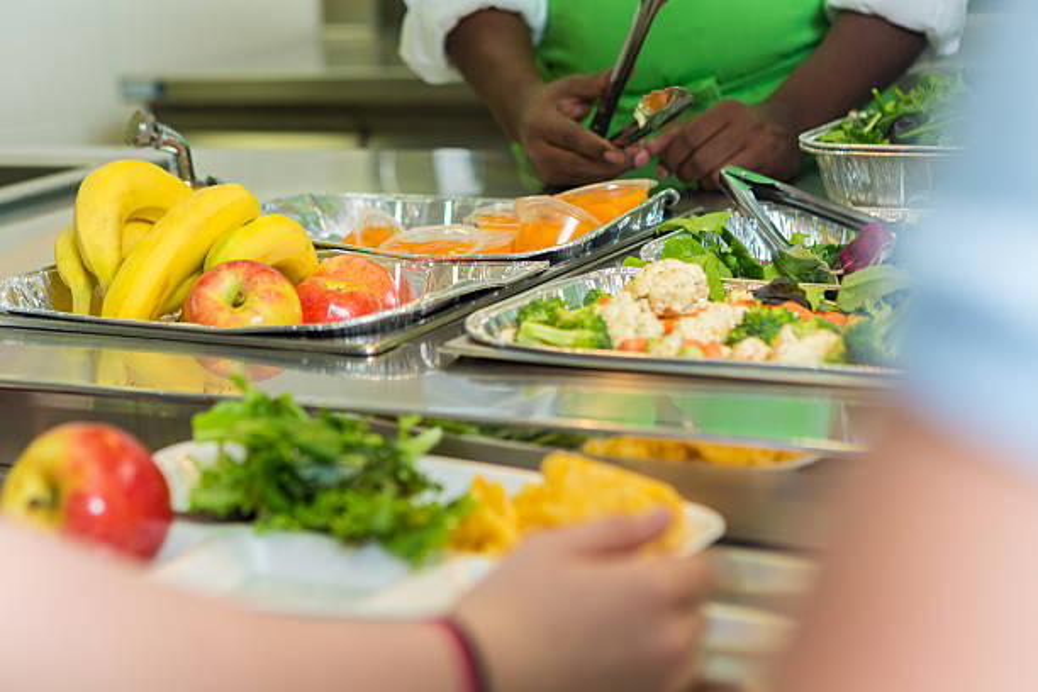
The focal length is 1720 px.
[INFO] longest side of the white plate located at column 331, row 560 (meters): 0.247
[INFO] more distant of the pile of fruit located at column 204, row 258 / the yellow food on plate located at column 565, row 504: pile of fruit
